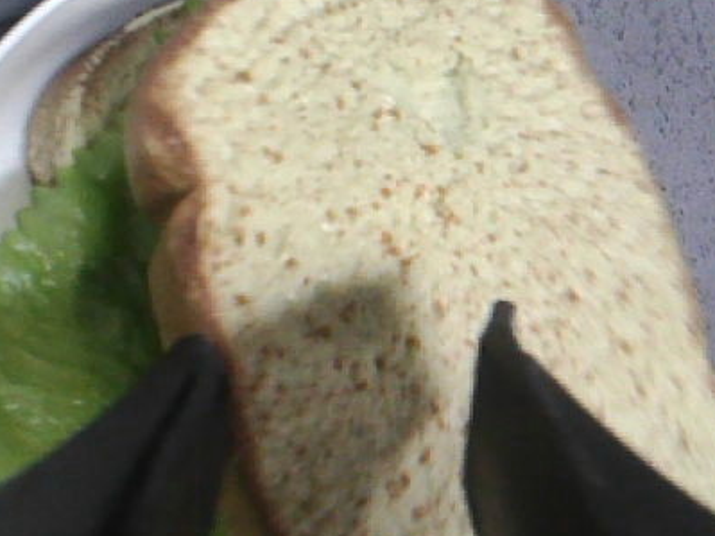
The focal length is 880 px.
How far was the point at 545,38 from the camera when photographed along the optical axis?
0.17 metres

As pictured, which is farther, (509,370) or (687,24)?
(687,24)

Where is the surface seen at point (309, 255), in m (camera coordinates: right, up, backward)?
(-0.008, 0.002, -0.138)

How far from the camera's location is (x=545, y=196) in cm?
16.8

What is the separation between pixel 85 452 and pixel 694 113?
0.997 ft

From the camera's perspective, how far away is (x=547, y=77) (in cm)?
17.4

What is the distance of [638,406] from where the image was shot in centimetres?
17.6

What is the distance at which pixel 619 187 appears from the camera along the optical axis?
18.1 cm

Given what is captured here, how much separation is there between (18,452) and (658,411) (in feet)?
0.39

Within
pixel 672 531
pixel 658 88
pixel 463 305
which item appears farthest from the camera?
pixel 658 88

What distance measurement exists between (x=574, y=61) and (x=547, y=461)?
10.9cm

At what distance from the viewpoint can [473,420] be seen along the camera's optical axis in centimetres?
12.5

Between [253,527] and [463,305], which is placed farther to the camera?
[463,305]

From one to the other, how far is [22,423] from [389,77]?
0.08 m

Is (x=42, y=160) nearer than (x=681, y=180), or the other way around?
(x=42, y=160)

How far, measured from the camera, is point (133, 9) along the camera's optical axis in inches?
6.57

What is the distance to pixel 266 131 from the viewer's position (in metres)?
0.14

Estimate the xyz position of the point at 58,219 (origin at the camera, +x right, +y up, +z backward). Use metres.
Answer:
(-0.050, 0.008, -0.148)

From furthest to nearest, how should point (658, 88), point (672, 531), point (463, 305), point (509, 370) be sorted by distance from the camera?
point (658, 88) > point (463, 305) > point (509, 370) > point (672, 531)

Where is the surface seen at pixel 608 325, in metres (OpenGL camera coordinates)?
(0.049, -0.011, -0.173)

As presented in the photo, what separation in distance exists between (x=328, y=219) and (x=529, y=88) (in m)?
0.06

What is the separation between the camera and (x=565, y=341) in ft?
0.55
